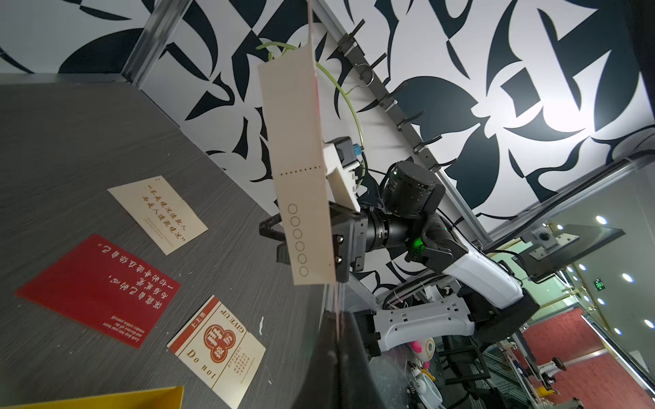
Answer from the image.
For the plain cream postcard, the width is 10.0 centimetres.
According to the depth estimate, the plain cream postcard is 43.3 centimetres from the camera.
